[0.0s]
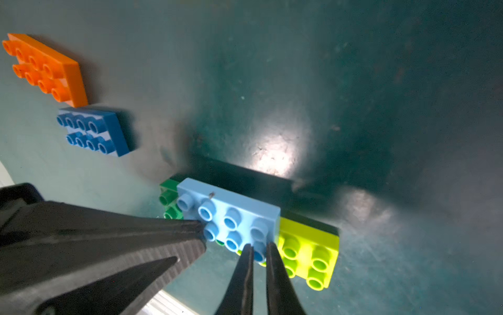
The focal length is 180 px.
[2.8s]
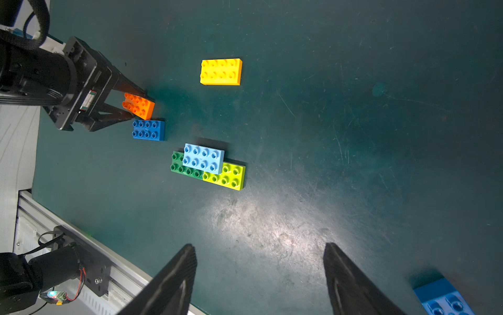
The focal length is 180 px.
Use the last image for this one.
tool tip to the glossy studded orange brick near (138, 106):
321 millimetres
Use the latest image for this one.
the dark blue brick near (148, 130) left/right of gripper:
left
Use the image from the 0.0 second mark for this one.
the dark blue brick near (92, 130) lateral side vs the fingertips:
left
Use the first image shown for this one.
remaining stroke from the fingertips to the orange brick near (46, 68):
82 millimetres
